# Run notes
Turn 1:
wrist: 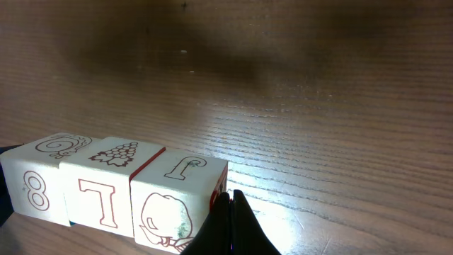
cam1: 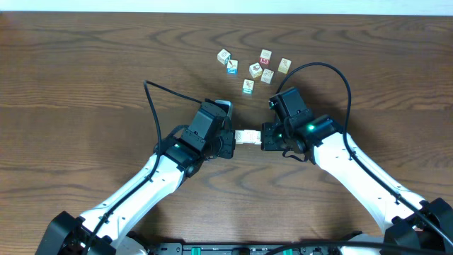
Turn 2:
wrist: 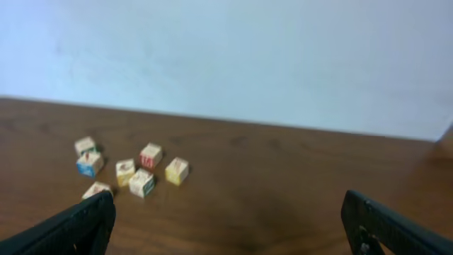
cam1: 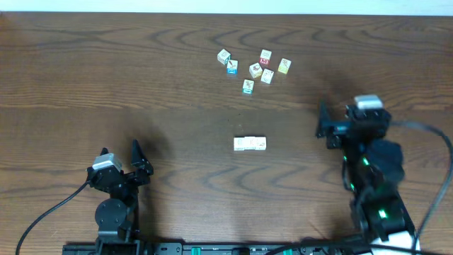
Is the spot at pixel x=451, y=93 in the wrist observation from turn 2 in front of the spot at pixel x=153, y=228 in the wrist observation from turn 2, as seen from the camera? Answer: no
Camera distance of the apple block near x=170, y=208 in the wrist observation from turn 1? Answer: Roughly 8.1 cm.
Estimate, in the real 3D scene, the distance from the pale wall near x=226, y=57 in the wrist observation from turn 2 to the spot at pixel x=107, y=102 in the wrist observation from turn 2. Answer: roughly 33.7 cm
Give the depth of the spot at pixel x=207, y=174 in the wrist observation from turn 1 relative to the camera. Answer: Around 8.9 cm.
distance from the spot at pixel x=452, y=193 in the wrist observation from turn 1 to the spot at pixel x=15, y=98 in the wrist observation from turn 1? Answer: Best guess: 40.3 cm.
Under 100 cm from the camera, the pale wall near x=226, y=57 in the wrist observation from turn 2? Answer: yes
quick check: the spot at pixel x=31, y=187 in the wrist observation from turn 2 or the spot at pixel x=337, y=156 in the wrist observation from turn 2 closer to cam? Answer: It's the spot at pixel x=31, y=187 in the wrist observation from turn 2.
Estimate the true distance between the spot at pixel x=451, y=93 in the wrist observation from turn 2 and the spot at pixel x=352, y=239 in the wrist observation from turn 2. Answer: Around 68.2 cm, point to point.
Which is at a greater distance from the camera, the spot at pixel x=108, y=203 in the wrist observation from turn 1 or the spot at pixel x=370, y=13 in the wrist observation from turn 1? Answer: The spot at pixel x=370, y=13 in the wrist observation from turn 1.
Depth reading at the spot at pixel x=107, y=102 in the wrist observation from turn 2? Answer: The spot at pixel x=107, y=102 in the wrist observation from turn 2 sits about 60.0 cm away.
